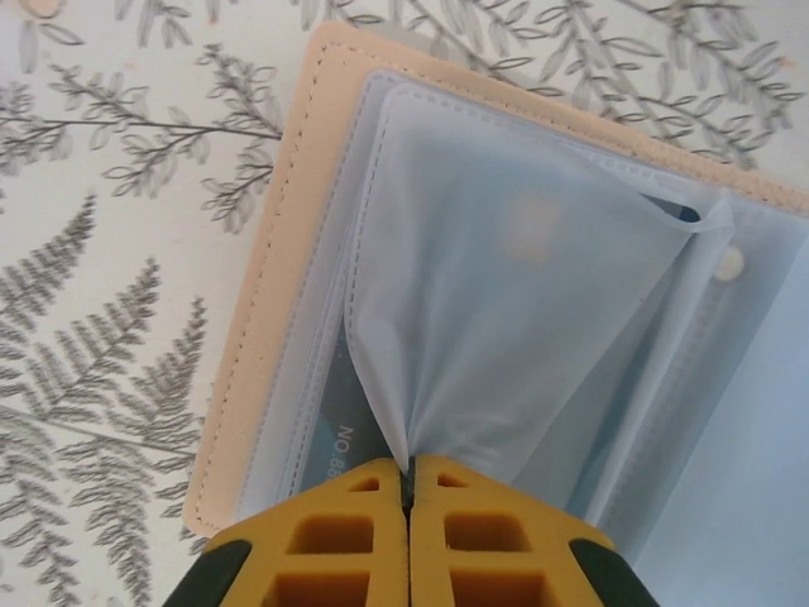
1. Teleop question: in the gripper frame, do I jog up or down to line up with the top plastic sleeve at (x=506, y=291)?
up
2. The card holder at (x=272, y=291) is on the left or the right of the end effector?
left
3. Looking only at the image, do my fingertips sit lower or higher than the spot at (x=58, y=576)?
higher
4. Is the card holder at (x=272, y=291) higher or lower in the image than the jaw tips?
higher
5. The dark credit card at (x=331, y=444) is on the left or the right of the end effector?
left
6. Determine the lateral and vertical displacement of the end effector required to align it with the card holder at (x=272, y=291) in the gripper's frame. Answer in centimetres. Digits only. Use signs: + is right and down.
[-2.8, -2.9]
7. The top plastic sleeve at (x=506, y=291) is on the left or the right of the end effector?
right
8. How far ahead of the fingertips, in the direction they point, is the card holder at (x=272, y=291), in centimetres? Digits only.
2.3
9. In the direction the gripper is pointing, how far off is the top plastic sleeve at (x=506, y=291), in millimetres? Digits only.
16
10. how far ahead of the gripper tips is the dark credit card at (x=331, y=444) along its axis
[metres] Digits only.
0.011
